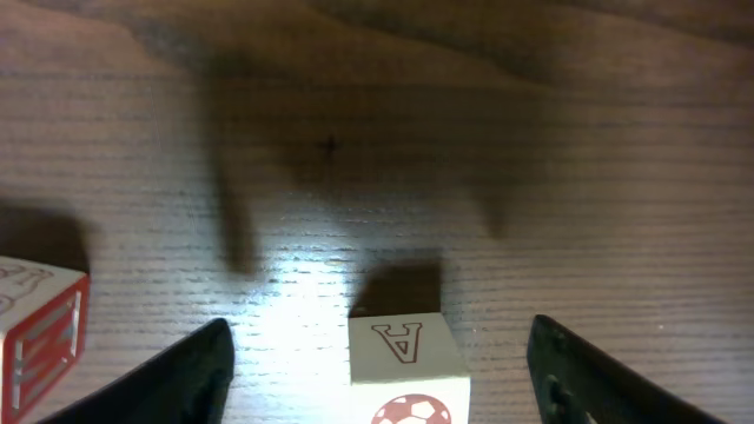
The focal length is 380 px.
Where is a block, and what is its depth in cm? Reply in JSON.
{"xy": [409, 372], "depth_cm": 9.7}
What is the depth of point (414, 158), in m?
0.109
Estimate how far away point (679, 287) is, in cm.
13.0
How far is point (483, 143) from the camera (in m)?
0.110
